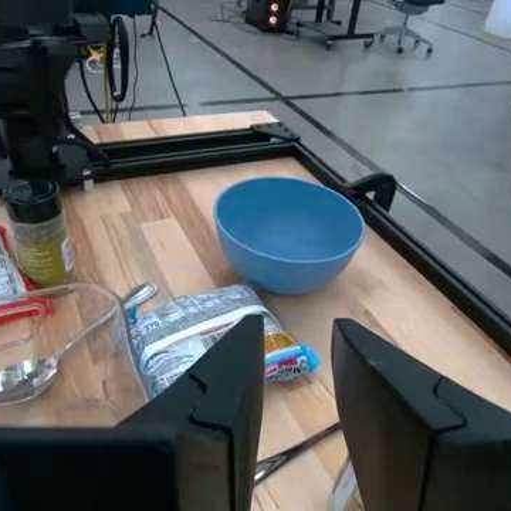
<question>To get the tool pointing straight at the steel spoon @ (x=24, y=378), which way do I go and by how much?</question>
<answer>Move the gripper 0.186 m left and 0.150 m down.</answer>
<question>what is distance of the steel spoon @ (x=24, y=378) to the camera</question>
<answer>0.345 m from the camera.</answer>
